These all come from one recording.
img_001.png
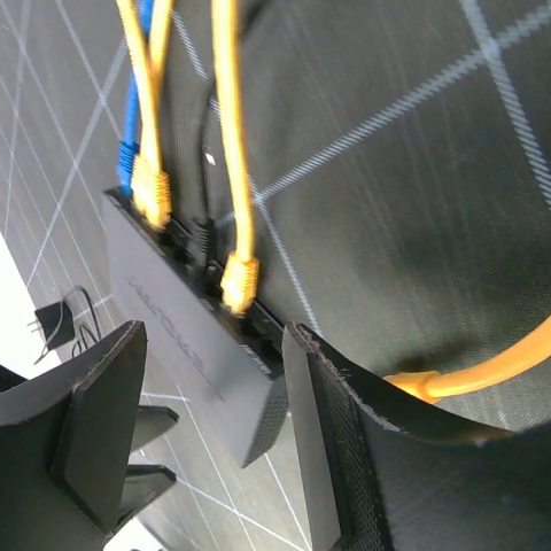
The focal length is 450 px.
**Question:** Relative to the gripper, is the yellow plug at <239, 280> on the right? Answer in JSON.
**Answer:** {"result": true}

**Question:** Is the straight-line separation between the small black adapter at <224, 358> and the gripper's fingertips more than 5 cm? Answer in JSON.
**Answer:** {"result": true}

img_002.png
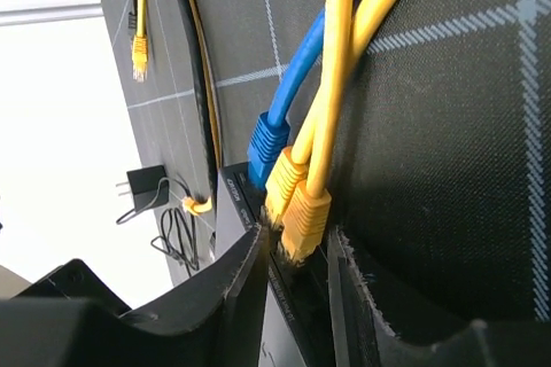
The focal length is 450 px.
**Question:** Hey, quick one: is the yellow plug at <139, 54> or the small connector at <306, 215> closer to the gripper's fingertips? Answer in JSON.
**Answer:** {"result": "small connector"}

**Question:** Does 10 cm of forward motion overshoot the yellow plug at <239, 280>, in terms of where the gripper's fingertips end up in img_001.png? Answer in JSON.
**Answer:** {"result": true}

